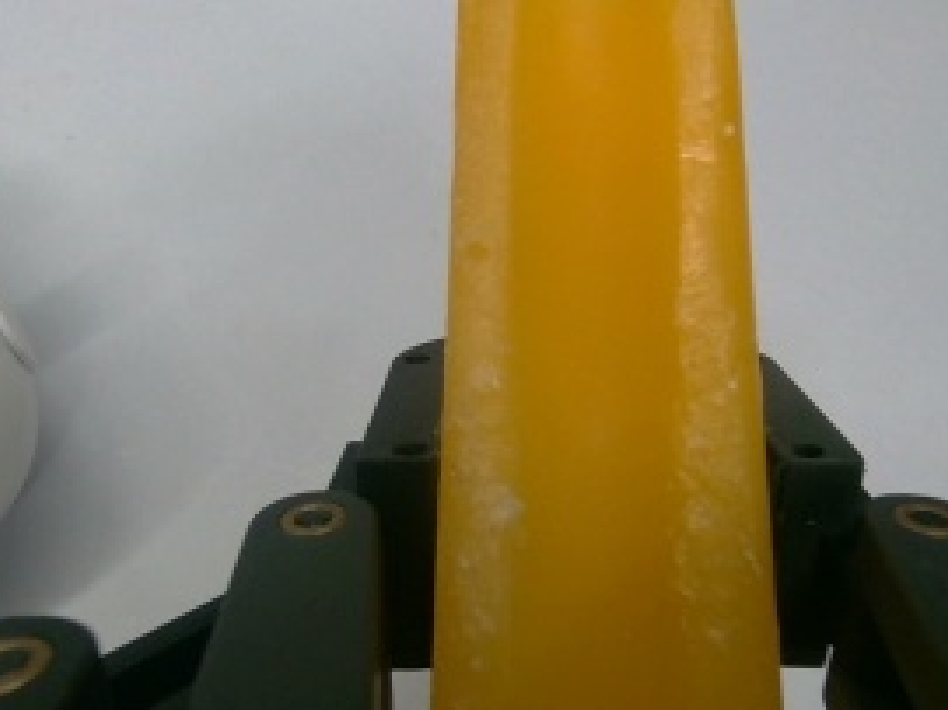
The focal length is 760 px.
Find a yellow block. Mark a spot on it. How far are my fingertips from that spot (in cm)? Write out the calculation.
Where the fingertips would meet: at (562, 387), depth ≈ 10.8 cm
Yellow block: at (606, 655), depth ≈ 6.8 cm
Ahead = object depth - fingertip depth = 6.8 - 10.8 = -4.0 cm
Right of the fingertips ≈ 0.2 cm
Down from the fingertips ≈ 2.6 cm
Total distance = sqrt(ahead^2 + right^2 + down^2) = sqrt((-4.0)^2 + 0.2^2 + 2.6^2) = 4.8 cm
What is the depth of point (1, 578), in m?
0.18
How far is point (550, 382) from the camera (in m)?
0.07
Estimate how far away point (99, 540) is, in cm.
18.1
